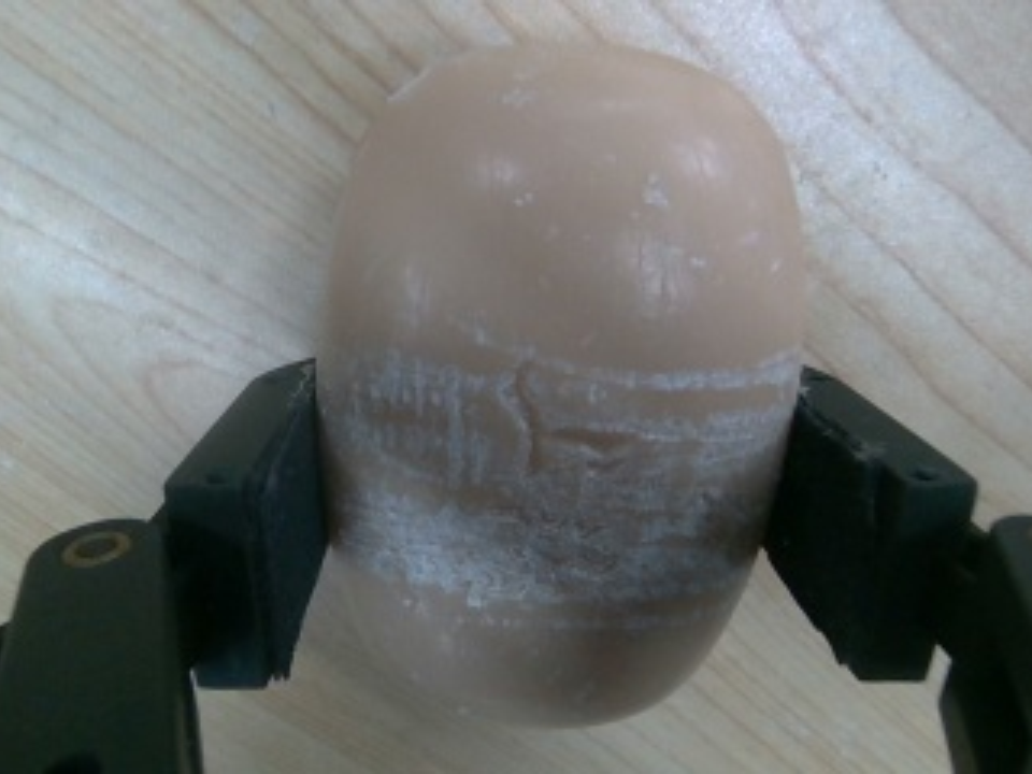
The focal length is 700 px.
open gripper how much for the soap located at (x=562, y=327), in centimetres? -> about 5.2 centimetres
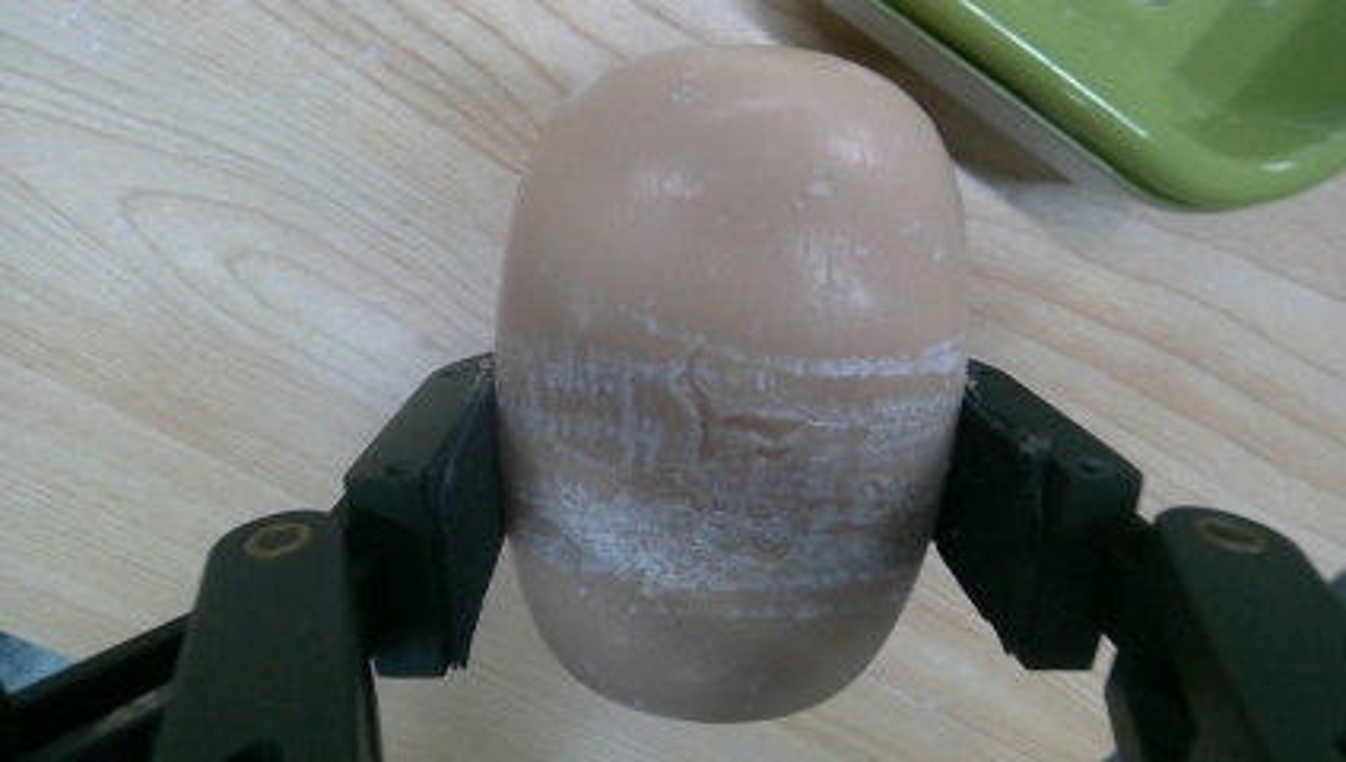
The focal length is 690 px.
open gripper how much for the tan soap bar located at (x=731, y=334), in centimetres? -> about 5.2 centimetres
